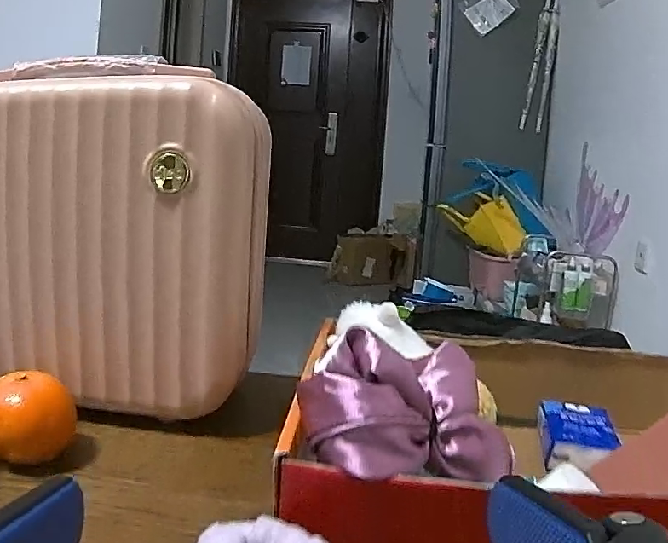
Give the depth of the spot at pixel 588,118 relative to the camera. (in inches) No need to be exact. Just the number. 91
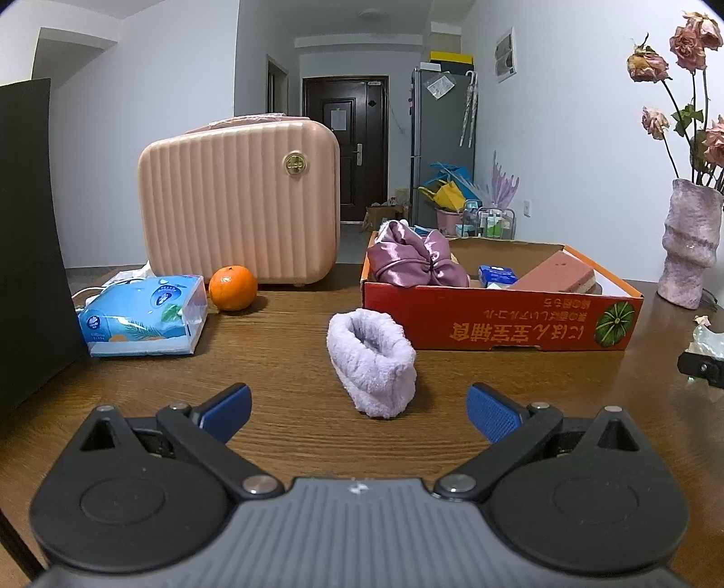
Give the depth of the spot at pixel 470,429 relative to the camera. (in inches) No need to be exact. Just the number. 9
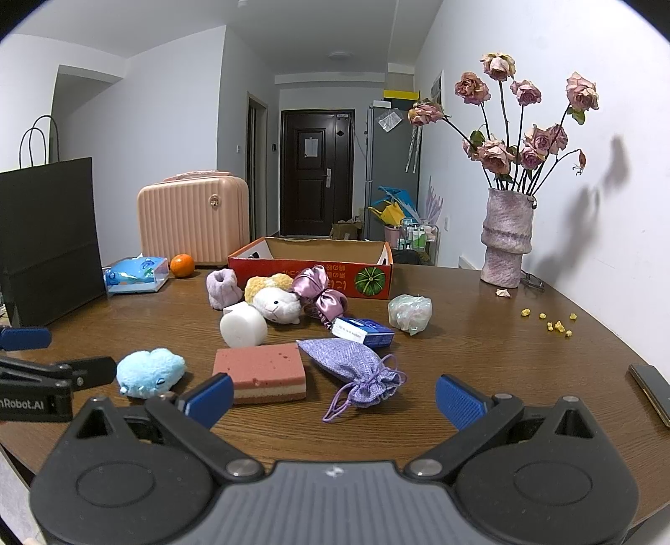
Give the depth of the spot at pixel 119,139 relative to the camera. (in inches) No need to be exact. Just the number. 100
